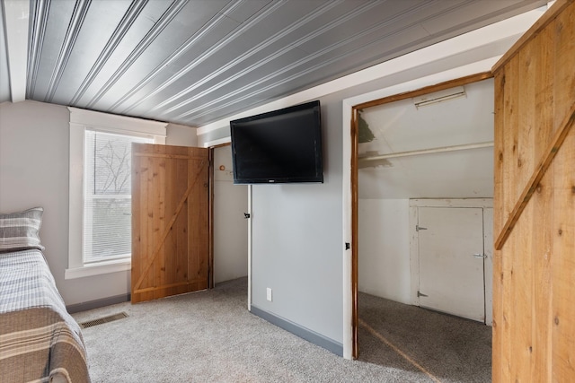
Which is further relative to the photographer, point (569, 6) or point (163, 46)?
point (163, 46)

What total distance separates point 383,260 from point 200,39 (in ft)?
10.6

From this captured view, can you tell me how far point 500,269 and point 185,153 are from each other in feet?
11.6

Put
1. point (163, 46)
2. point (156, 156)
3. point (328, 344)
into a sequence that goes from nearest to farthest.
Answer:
1. point (163, 46)
2. point (328, 344)
3. point (156, 156)

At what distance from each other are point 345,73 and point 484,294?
8.62 feet

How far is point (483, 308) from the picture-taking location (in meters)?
2.97

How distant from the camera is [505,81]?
1405 mm

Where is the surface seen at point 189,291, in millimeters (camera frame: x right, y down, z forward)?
(-1307, 1325, 3867)

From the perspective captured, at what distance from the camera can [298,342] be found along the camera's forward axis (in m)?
2.59

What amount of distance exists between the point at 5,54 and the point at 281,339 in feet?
9.53

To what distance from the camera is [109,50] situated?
1.89 meters

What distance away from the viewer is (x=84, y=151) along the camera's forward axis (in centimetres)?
330

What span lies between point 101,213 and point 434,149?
3.67 metres

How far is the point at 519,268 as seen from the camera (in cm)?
124

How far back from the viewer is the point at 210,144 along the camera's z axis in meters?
3.95

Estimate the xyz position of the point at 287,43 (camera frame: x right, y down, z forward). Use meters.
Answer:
(0.00, -0.91, 1.79)

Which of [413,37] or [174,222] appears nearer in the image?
[413,37]

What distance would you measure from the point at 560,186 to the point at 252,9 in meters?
1.49

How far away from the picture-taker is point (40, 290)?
1.52m

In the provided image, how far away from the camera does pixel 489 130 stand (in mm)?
2221

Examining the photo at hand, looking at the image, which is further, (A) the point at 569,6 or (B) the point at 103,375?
(B) the point at 103,375

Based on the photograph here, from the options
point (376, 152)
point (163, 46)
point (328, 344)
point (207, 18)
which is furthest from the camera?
point (376, 152)

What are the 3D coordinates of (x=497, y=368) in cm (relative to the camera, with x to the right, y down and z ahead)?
(103, 87, 143)
